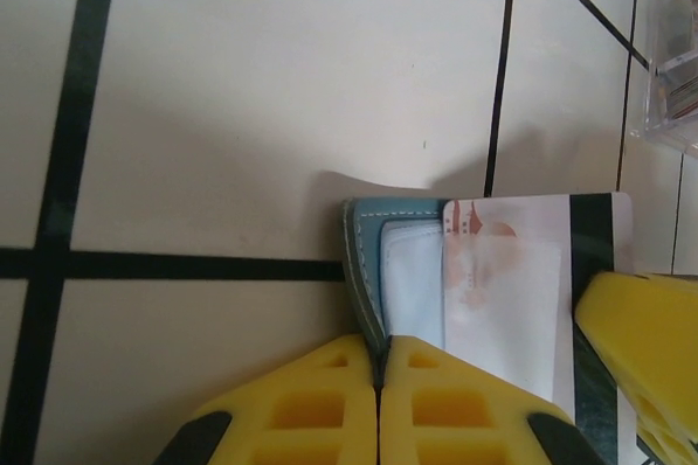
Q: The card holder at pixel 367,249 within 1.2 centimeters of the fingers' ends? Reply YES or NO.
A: NO
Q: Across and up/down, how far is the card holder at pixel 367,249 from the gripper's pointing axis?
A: left: 0.2 centimeters, then up: 2.2 centimeters
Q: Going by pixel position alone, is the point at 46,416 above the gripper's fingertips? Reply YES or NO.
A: NO
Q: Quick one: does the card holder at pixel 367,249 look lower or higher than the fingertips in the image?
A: higher
